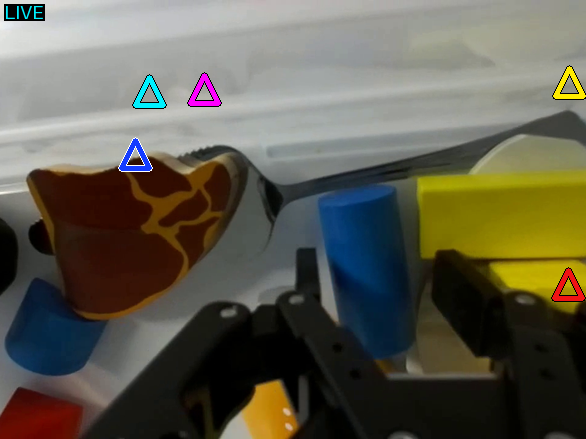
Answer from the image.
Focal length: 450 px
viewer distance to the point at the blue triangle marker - 19.1 cm
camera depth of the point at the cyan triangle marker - 18.4 cm
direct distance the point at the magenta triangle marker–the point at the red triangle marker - 15.1 cm
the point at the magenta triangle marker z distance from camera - 18.2 cm
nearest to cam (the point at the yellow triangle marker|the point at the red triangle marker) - the point at the red triangle marker
